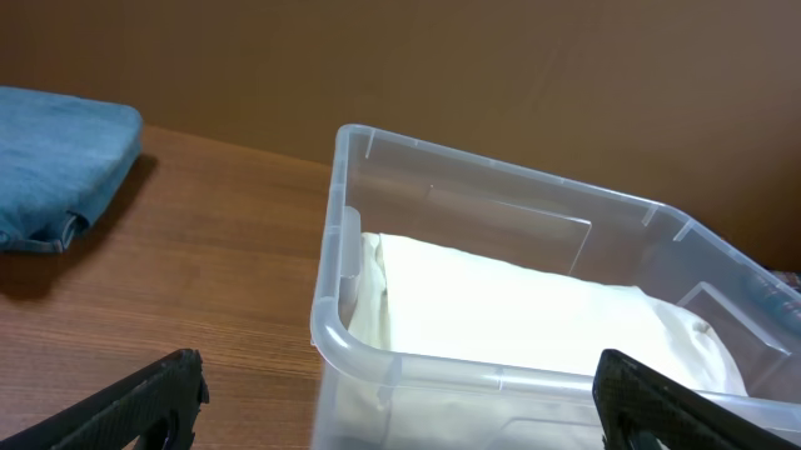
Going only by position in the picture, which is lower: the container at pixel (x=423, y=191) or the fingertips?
the fingertips

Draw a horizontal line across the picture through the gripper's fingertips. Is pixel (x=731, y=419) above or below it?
below

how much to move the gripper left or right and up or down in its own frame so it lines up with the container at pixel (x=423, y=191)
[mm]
20 millimeters right; 75 millimeters down

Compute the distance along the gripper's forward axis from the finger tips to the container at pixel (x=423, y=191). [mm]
306 millimeters

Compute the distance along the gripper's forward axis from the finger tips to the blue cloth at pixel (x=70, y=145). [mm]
293 millimeters

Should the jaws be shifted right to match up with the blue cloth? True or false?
false

